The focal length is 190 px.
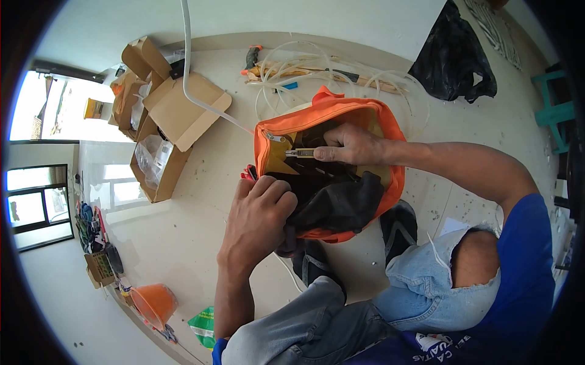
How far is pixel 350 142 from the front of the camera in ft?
0.925

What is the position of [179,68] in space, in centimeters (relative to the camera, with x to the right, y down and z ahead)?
(-47.1, -43.8, 55.5)

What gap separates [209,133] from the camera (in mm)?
587

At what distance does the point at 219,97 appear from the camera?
55.3cm

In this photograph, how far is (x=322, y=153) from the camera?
29.4cm

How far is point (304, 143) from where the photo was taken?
0.487 metres

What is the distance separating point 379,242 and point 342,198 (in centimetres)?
35.2

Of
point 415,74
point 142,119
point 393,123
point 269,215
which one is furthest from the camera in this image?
point 142,119

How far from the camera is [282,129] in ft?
0.925

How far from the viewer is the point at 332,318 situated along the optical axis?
0.305 metres

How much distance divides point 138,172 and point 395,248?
961mm

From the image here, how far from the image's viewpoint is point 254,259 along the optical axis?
0.751 feet

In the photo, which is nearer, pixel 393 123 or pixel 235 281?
pixel 235 281

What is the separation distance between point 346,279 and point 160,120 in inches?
33.15

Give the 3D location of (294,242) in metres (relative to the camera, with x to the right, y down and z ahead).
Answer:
(-0.002, 0.103, 0.278)

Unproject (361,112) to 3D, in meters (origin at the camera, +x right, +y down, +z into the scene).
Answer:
(0.145, -0.141, 0.382)

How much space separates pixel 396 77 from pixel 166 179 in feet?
2.731

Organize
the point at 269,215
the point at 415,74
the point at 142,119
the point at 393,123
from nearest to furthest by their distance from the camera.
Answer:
1. the point at 269,215
2. the point at 393,123
3. the point at 415,74
4. the point at 142,119

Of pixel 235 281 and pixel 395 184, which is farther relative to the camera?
pixel 395 184

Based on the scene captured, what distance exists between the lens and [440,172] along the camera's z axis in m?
0.214

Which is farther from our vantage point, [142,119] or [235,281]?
[142,119]

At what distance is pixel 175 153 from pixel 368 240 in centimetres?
66.7

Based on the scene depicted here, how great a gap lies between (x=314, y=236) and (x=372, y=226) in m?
0.273
